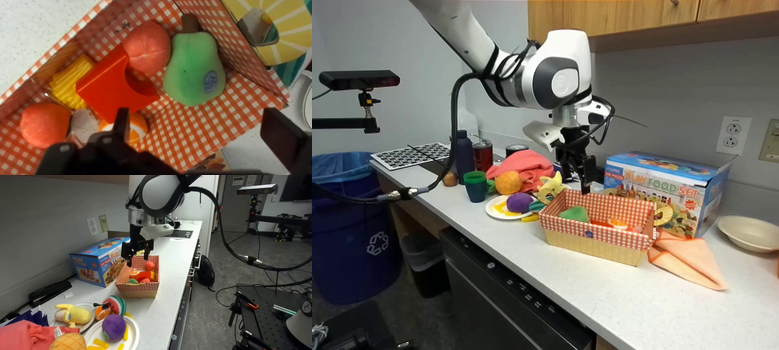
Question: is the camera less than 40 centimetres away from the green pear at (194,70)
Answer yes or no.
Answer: Yes.

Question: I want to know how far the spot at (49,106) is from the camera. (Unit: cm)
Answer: 26

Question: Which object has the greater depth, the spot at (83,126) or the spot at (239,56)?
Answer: spot at (83,126)

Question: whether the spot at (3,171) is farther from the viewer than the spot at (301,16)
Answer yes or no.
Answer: Yes.

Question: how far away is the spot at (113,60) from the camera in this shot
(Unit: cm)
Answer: 25

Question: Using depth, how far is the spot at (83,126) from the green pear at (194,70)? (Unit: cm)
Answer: 16

